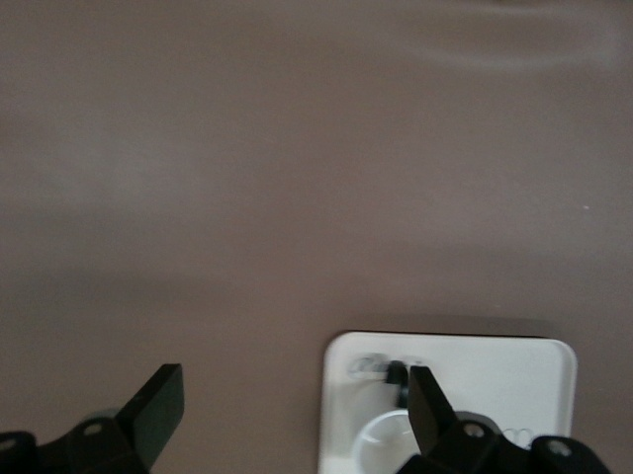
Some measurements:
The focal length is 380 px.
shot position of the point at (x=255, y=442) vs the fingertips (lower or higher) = lower
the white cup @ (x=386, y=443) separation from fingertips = 14.7 in
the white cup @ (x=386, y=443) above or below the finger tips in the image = below
